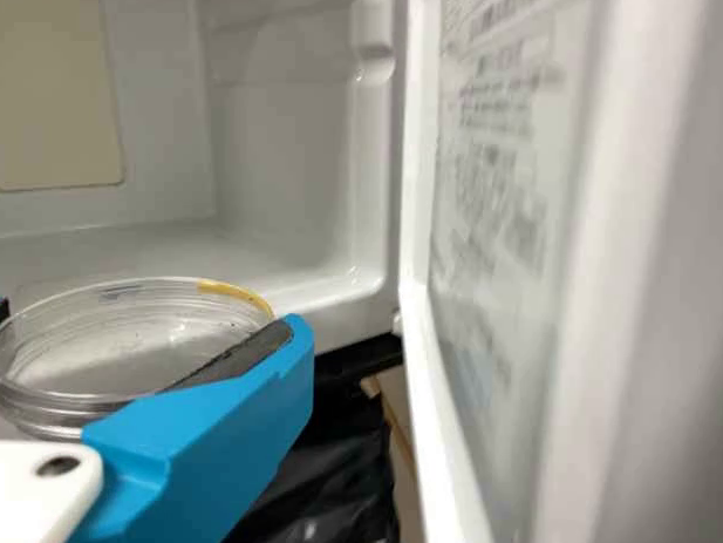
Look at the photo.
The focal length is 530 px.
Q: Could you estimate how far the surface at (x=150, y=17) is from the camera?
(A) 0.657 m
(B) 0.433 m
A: B
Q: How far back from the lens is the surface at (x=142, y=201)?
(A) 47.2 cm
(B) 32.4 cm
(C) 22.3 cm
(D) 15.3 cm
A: A
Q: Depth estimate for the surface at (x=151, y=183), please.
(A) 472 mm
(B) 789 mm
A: A
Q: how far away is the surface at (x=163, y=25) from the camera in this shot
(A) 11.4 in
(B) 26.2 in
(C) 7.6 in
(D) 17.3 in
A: D
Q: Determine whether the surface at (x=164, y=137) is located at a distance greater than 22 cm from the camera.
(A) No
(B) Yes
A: B
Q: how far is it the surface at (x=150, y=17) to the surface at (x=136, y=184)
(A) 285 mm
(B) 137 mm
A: B
